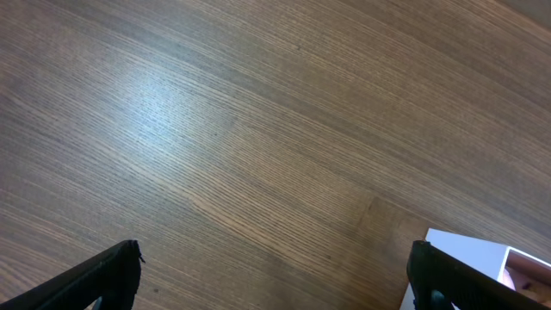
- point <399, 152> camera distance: 301 millimeters.
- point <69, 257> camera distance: 257 millimeters.
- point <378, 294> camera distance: 278 millimeters.
